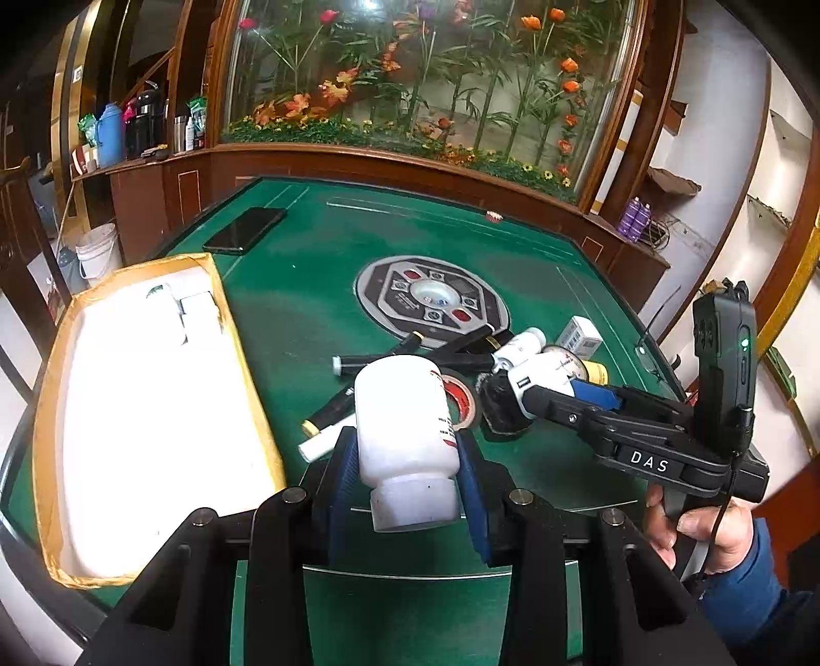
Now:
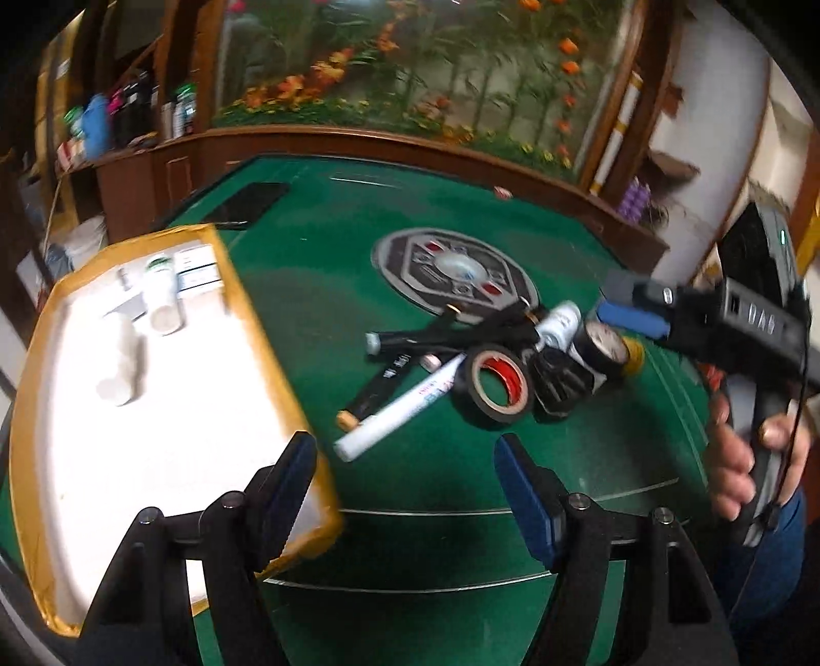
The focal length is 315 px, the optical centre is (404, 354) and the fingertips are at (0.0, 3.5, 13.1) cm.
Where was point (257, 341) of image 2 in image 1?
[240, 361]
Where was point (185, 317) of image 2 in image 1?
[181, 339]
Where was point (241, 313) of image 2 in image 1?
[229, 335]
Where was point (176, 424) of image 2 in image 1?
[170, 427]
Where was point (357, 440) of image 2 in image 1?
[316, 445]
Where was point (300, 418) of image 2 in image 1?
[268, 428]
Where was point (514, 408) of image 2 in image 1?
[460, 426]
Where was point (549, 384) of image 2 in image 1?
[497, 406]
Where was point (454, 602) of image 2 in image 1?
[399, 590]
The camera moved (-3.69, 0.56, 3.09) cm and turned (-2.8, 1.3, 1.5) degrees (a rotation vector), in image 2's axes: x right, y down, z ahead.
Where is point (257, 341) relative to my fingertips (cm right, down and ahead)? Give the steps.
Match in image 1: (240, 361)
Lens distortion: too large to triangulate
Depth ≈ 15.6 cm
Right of the camera ≈ -7.9 cm
Down from the camera ≈ -0.6 cm
From the fingertips = (right, down, depth) - fingertips = (-7.9, -0.6, 15.6) - (0.0, 3.5, 13.1) = (-7.9, -4.1, 2.5) cm
Would closing now pinch that exact spot? no
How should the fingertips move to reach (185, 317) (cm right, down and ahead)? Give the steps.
Match in image 1: (181, 339)
Lens distortion: too large to triangulate
Depth ≈ 19.2 cm
Right of the camera ≈ -16.4 cm
Down from the camera ≈ -2.7 cm
From the fingertips = (right, down, depth) - fingertips = (-16.4, -2.7, 19.2) - (0.0, 3.5, 13.1) = (-16.4, -6.2, 6.1) cm
Would closing now pinch that exact spot? no
